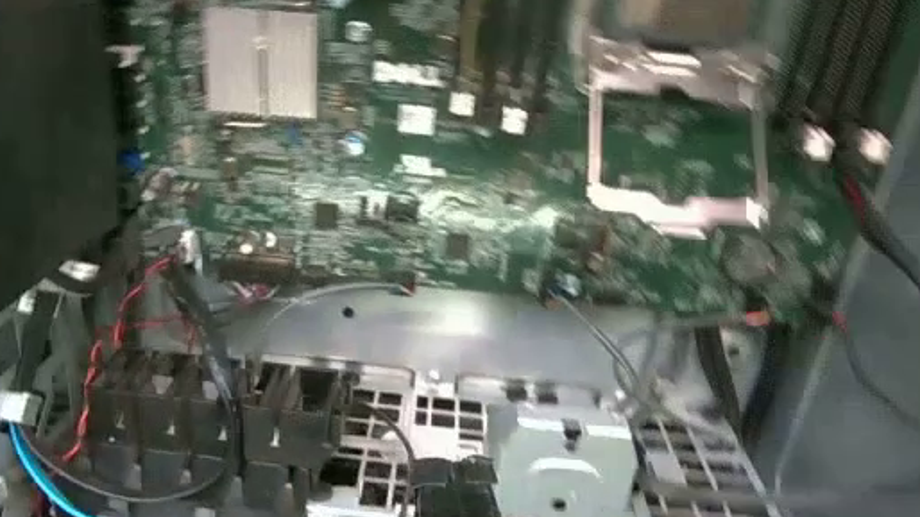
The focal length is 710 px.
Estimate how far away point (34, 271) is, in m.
0.234
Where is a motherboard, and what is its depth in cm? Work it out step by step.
Location: (435, 56)
Edge pixels: (126, 71), (779, 71)
Size in pixels = 779 - 126 = 653 px
True size ~ 25.8 cm
Depth = focal length * true size / size in pixels = 710 * 25.8 / 653 = 28.1 cm
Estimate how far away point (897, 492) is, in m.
0.246
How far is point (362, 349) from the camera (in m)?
0.349
